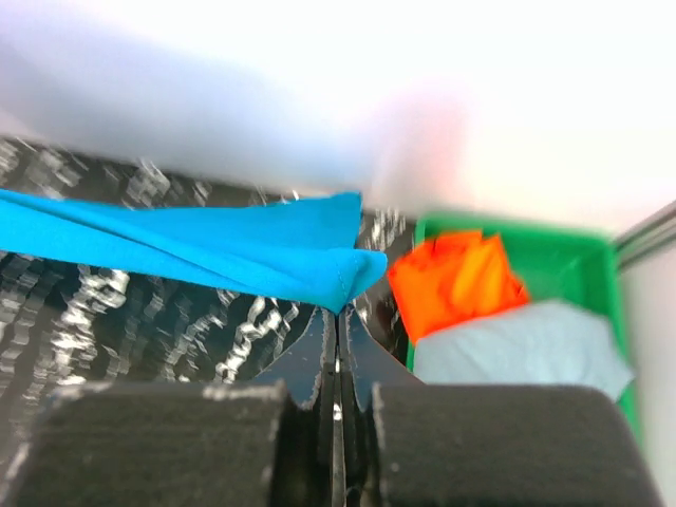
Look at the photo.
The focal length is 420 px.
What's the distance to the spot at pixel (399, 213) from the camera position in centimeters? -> 59.9 cm
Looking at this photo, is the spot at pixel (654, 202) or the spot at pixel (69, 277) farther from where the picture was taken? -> the spot at pixel (69, 277)
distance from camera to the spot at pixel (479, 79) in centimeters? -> 35.0 cm
